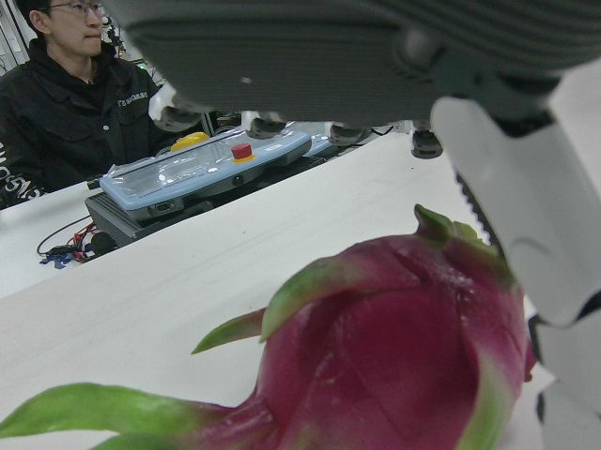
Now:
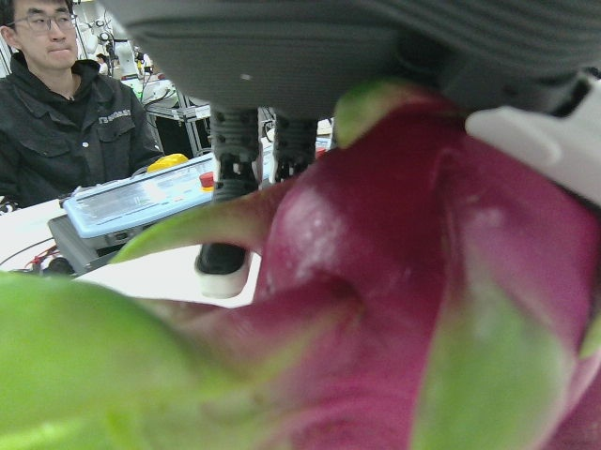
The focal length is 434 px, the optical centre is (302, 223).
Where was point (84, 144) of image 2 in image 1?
[105, 128]
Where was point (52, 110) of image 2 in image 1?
[72, 94]
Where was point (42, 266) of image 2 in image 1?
[84, 242]
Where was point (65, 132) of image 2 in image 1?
[86, 116]
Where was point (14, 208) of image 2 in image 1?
[41, 193]
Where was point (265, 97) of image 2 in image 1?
on the gripper
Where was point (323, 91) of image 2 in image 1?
on the gripper
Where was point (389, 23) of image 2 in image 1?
on the gripper
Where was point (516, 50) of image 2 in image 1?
on the gripper
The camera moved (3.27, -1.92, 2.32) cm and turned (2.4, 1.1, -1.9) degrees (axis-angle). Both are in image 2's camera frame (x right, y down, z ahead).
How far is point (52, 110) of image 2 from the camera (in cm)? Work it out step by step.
In image 1: (72, 94)
Lens distortion: small
Corrected for the turn = (72, 94) rotated by (-2.4, -1.1, 1.9) degrees = (68, 105)
Disparity in x = 68 - 52 = 16 px
Pixels from centre = 68 - 302 = -234 px
Depth = (focal length * move right - pixels from centre * move ahead) / disparity = (434 * 3.27 - (-234) * 2.32) / 16 = (1419.18 - (-542.88)) / 16 = 1962.06 / 16 = 122.6 cm
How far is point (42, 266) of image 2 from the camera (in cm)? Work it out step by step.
In image 1: (84, 242)
Lens distortion: small
Corrected for the turn = (84, 242) rotated by (-2.4, -1.1, 1.9) degrees = (72, 253)
Disparity in x = 72 - 42 = 30 px
Pixels from centre = 72 - 302 = -230 px
Depth = (focal length * move right - pixels from centre * move ahead) / disparity = (434 * 3.27 - (-230) * 2.32) / 30 = (1419.18 - (-533.6)) / 30 = 1952.78 / 30 = 65.1 cm
